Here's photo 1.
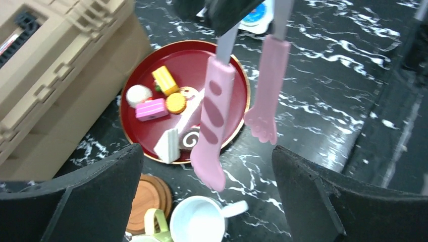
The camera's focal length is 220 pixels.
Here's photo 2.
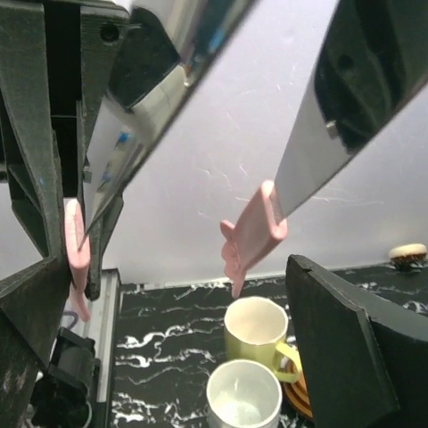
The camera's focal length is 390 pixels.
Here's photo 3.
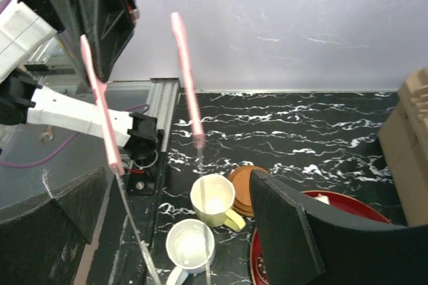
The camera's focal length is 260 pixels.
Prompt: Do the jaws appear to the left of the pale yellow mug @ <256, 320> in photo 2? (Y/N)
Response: Y

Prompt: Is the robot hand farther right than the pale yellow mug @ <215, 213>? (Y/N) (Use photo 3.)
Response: N

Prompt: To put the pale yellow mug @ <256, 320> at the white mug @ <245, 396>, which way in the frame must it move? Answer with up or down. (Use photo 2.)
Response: down

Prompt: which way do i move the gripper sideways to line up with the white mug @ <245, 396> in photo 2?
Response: right

